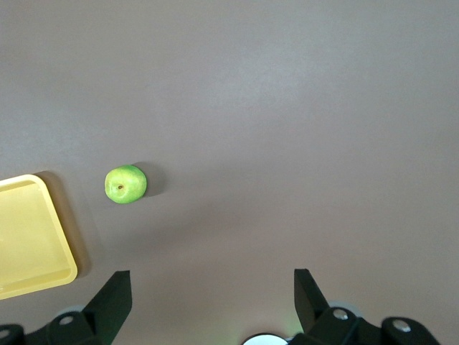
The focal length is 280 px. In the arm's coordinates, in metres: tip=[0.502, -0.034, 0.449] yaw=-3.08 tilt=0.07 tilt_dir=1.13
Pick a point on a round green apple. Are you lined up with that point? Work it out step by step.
Round green apple: at (126, 181)
Going straight down, the gripper lands at: (230, 164)
Error right in the image ≈ -0.206 m
Error up in the image ≈ -0.020 m
Image right, in the arm's axes = (cos(yaw), sin(yaw)) = (cos(-3.08), sin(-3.08)) = (-0.998, -0.062)
Image up, in the arm's axes = (-sin(yaw), cos(yaw)) = (0.062, -0.998)
Move = error right · image right + error up · image up = -0.206 · (-0.998, -0.062) + (-0.020) · (0.062, -0.998) = (0.204, 0.033) m
Target = tip + move = (0.502, -0.034) + (0.204, 0.033) = (0.706, -0.001) m
Distance to move = √(0.204² + 0.033²) = 0.207 m
Lined up (within 0.02 m)? 0.207 ≥ 0.02, so no
